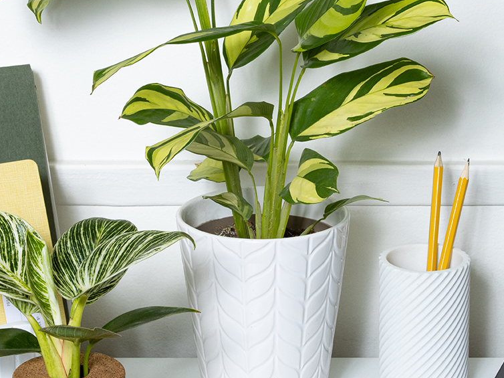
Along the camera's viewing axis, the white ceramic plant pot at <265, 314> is 67.6 cm out.
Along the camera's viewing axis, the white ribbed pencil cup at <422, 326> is 71.2 cm out.
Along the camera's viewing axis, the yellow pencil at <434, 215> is 73.6 cm out.
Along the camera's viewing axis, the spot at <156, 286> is 82.9 cm out.
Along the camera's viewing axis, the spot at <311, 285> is 67.7 cm out.
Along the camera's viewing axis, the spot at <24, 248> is 62.6 cm out.
